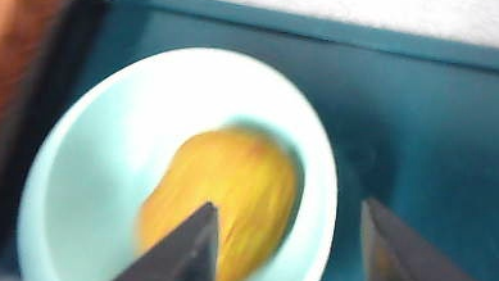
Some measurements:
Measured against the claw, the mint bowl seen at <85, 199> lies left.
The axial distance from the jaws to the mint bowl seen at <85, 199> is 4.3 inches.
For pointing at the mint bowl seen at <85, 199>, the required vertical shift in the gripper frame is down.
